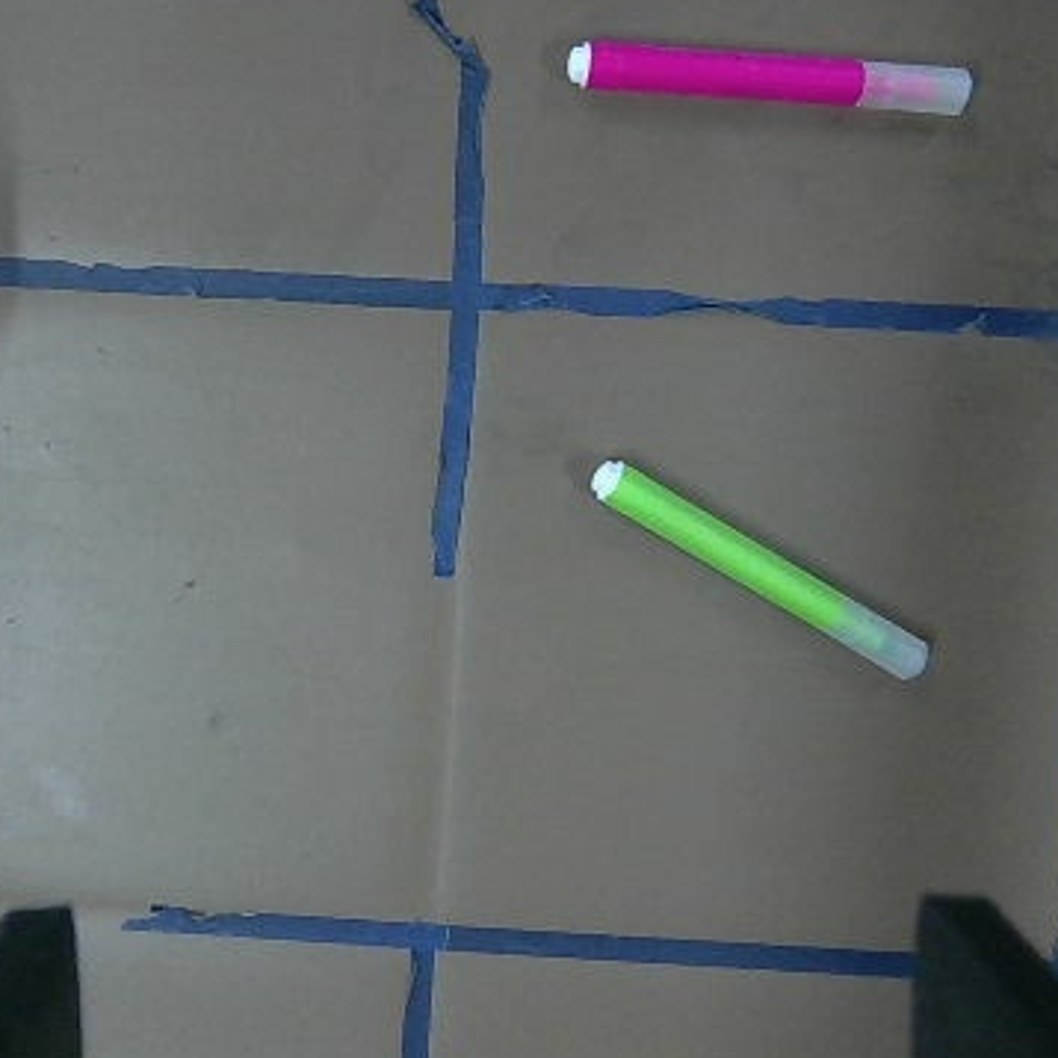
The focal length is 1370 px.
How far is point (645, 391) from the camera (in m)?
0.484
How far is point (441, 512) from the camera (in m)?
0.491
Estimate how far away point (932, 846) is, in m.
0.502
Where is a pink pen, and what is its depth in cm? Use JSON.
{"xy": [607, 66], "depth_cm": 46.0}
